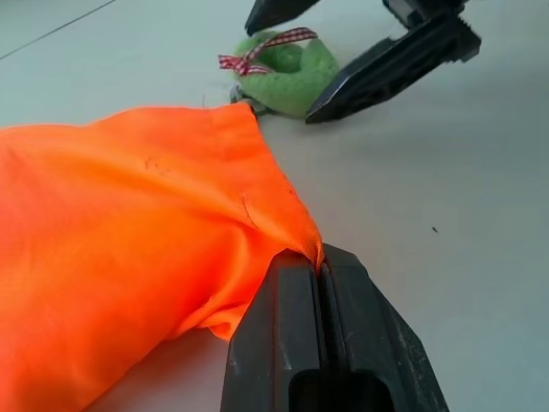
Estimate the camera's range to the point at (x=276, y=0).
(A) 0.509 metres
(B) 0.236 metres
B
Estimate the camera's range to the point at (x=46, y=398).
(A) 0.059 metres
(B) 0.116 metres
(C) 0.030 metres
B
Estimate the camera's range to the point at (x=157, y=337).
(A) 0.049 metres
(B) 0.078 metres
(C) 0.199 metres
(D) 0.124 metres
D
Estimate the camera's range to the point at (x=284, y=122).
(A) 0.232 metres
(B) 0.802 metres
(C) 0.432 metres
A
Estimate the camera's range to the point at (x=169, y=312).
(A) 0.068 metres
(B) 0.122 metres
B
